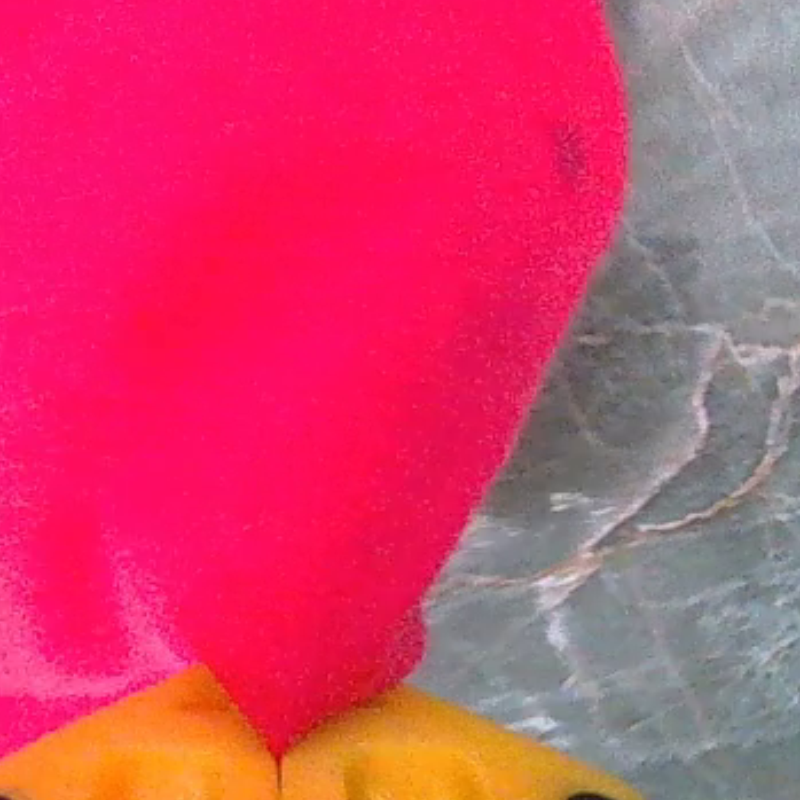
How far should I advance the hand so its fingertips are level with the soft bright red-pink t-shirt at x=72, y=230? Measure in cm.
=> 3.8 centimetres forward.
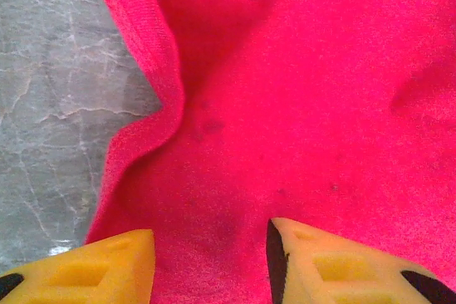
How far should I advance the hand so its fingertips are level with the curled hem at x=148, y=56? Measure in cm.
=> 3.3 centimetres forward.
